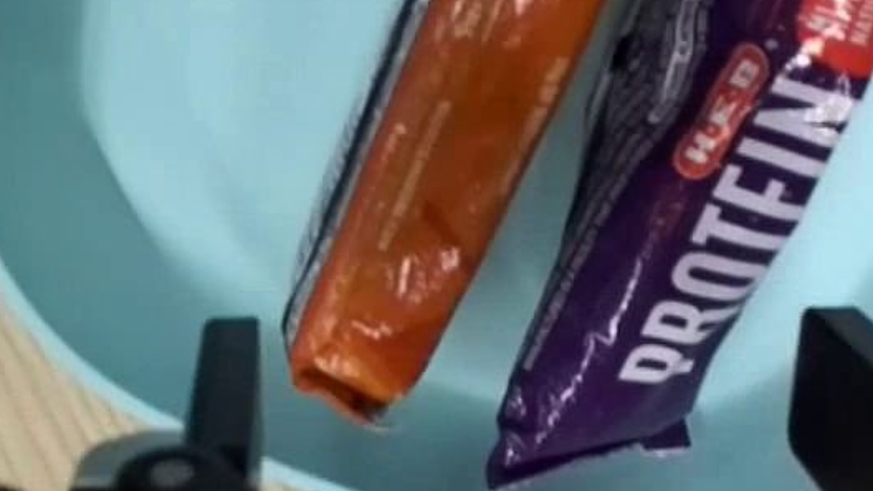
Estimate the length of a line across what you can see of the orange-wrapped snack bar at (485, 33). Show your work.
True span ≈ 2.7 cm
Edge pixels: (407, 0), (574, 72)
Span in the image = √((574 − 407)² + (72 − 0)²) = 182 px
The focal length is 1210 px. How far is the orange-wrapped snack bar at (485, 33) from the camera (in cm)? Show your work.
Distance = focal length × true span / span in the image = 1210 × 2.7 / 182 = 18.0 cm
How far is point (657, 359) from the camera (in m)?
0.199
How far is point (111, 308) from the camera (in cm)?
23.1
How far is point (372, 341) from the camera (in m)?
0.195
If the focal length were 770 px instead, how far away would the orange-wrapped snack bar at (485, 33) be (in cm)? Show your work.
Distance = focal length × true span / span in the image = 770 × 2.7 / 182 = 11.4 cm
